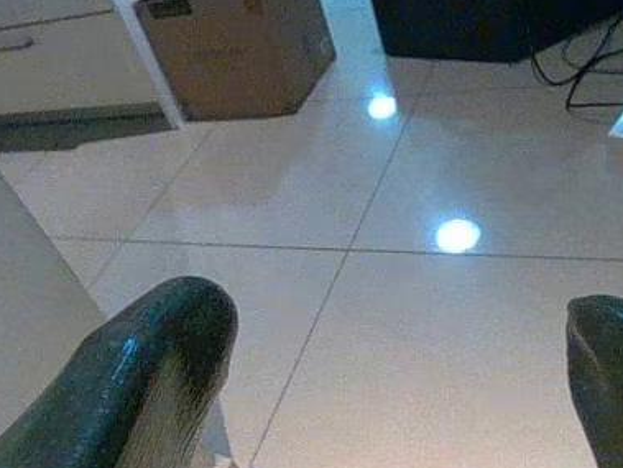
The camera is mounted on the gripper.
> How far away does the point at (222, 330) sit from the point where this was shot? Use cm. Return JSON.
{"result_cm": 10.1}
> How far away does the point at (610, 166) sit from the point where this was shot? Use cm. Return JSON.
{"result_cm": 114.2}
> How far away does the point at (170, 363) sit from the point where this was shot? Use cm. Return JSON.
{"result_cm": 7.8}
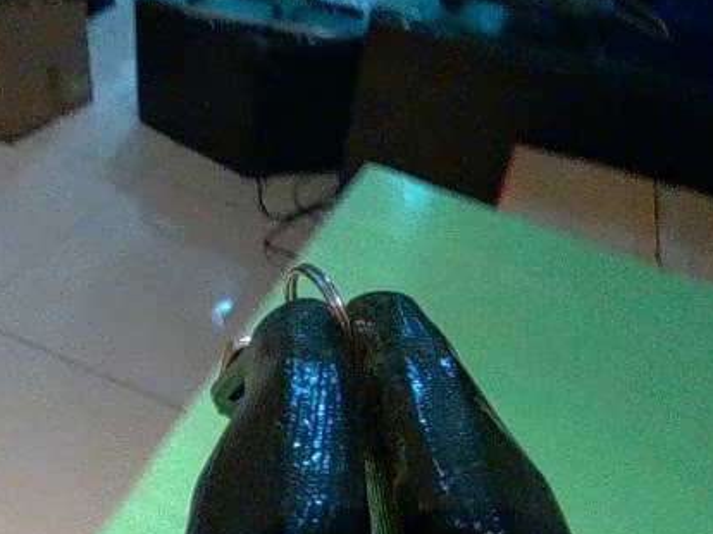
> How far away does the point at (698, 333) sit from the point where this was shot? Use cm. Return JSON.
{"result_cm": 45.0}
> How far away does the point at (440, 236) sit from the point where this was shot? Use cm. Return JSON.
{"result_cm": 48.0}
> How far away does the point at (615, 471) sit from the point where this was shot? Use cm. Return JSON.
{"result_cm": 34.9}
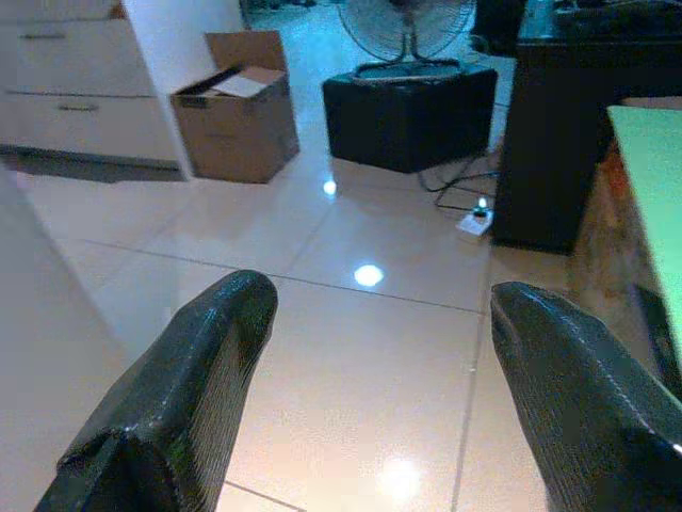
> How far away does the point at (584, 193) sit from the point where this was shot? Use cm. Return JSON.
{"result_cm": 98.0}
> How far away does the point at (585, 371) sit from the point where this was shot? Use cm. Return JSON.
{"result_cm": 6.6}
> How far away does the point at (454, 425) sit from the point where this was shot? Use cm. Return JSON.
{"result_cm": 83.0}
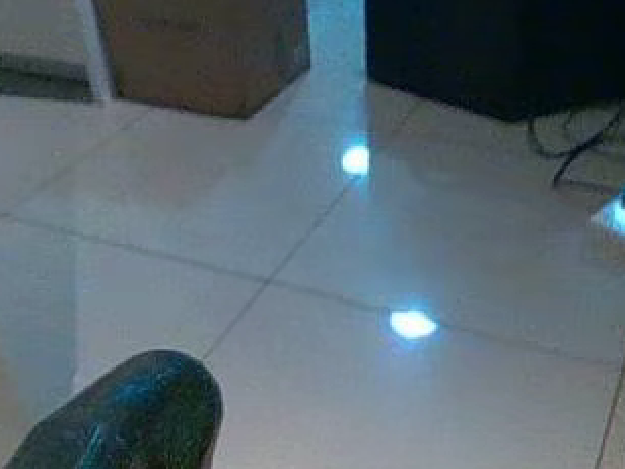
> How far away does the point at (187, 368) sit from the point where this was shot? Use cm. Return JSON.
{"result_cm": 9.9}
> How far away does the point at (136, 427) sit from the point where this was shot? Use cm. Return JSON.
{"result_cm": 7.8}
> How far away does the point at (254, 281) sit from the point where this was shot? Use cm. Return JSON.
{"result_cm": 124.5}
